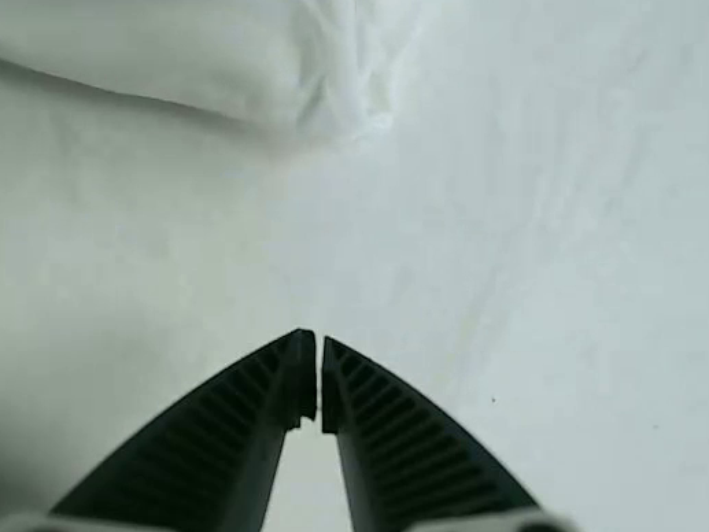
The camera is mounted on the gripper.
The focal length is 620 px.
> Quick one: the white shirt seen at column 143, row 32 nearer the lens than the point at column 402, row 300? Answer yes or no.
Yes.
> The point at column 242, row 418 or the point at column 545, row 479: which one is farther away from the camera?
point at column 545, row 479
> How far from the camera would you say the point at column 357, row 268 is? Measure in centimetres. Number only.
18.7
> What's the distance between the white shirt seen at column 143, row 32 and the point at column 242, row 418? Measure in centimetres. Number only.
11.2
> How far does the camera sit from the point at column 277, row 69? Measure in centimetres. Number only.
16.8
